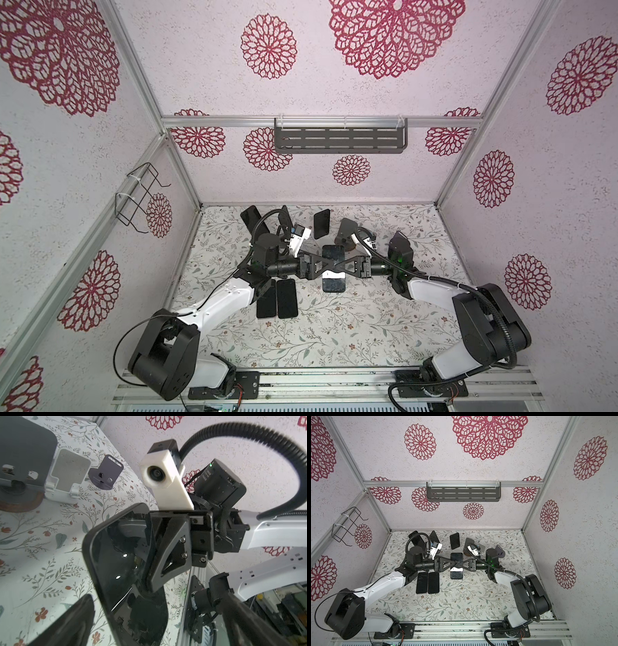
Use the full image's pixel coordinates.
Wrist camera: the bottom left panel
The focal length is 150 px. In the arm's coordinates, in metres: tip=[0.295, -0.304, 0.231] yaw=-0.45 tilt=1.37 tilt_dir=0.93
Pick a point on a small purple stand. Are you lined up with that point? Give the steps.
Small purple stand: pixel (106, 472)
Where the gripper would land if lowered straight down: (125, 617)
Error right in the image ≈ -0.046 m
Error up in the image ≈ 0.366 m
Image right, in the arm's axes = (cos(yaw), sin(yaw)) = (cos(-0.45), sin(-0.45)) = (0.900, -0.435)
Image up, in the arm's axes = (-sin(yaw), cos(yaw)) = (0.435, 0.900)
Move = error right × image right + error up × image up = -0.046 × (0.900, -0.435) + 0.366 × (0.435, 0.900) = (0.118, 0.349) m
New position = tip + move = (0.295, -0.304) + (0.118, 0.349) = (0.413, 0.045) m
Distance to move = √(0.118² + 0.349²) = 0.368 m
Lined up (within 0.02 m)? 0.368 ≥ 0.02, so no
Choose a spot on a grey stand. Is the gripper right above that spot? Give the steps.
Grey stand: pixel (20, 457)
Where the gripper would land if lowered straight down: (125, 617)
Error right in the image ≈ -0.166 m
Error up in the image ≈ 0.193 m
Image right, in the arm's axes = (cos(yaw), sin(yaw)) = (cos(-0.45), sin(-0.45)) = (0.900, -0.435)
Image up, in the arm's axes = (-sin(yaw), cos(yaw)) = (0.435, 0.900)
Move = error right × image right + error up × image up = -0.166 × (0.900, -0.435) + 0.193 × (0.435, 0.900) = (-0.065, 0.246) m
New position = tip + move = (0.295, -0.304) + (-0.065, 0.246) = (0.230, -0.058) m
Distance to move = √((-0.065)² + 0.246²) = 0.254 m
Lined up (within 0.02 m)? 0.254 ≥ 0.02, so no
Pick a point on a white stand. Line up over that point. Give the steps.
White stand: pixel (67, 477)
Where the gripper would land if lowered straight down: (125, 617)
Error right in the image ≈ -0.108 m
Error up in the image ≈ 0.261 m
Image right, in the arm's axes = (cos(yaw), sin(yaw)) = (cos(-0.45), sin(-0.45)) = (0.900, -0.435)
Image up, in the arm's axes = (-sin(yaw), cos(yaw)) = (0.435, 0.900)
Move = error right × image right + error up × image up = -0.108 × (0.900, -0.435) + 0.261 × (0.435, 0.900) = (0.016, 0.282) m
New position = tip + move = (0.295, -0.304) + (0.016, 0.282) = (0.311, -0.022) m
Distance to move = √(0.016² + 0.282²) = 0.282 m
Lined up before the move (within 0.02 m)? 0.282 ≥ 0.02, so no
